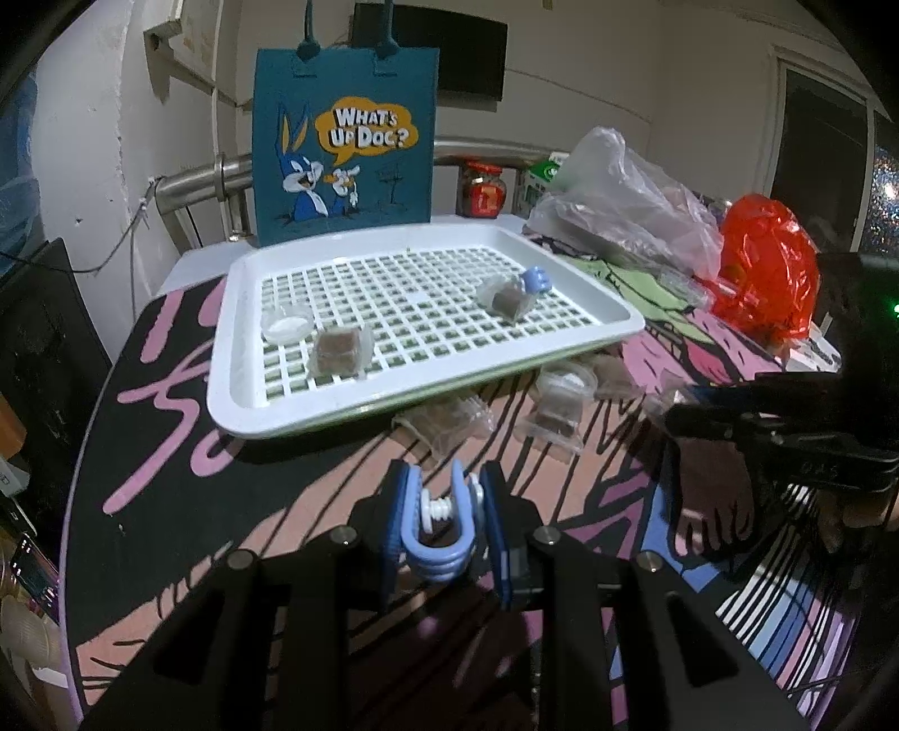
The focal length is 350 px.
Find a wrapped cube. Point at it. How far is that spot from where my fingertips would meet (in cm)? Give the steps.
Where the fingertips would meet: pixel (445, 469), depth ~ 13.1 cm
Wrapped cube: pixel (336, 349), depth ~ 20.1 cm
Ahead = object depth - fingertip depth = 20.1 - 13.1 = 7.0 cm
Right of the fingertips ~ -6.6 cm
Down from the fingertips ~ -5.3 cm
Total distance = sqrt(ahead**2 + right**2 + down**2) = sqrt(7.0**2 + (-6.6)**2 + (-5.3)**2) = 11.0 cm
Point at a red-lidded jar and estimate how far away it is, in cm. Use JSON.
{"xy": [482, 188], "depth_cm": 53.2}
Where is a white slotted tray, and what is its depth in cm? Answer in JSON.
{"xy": [236, 416], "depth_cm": 14.4}
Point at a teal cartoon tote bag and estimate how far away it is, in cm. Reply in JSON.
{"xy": [345, 147], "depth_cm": 38.4}
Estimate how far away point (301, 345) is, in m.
0.228
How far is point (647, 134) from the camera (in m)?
1.737
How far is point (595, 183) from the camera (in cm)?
42.2
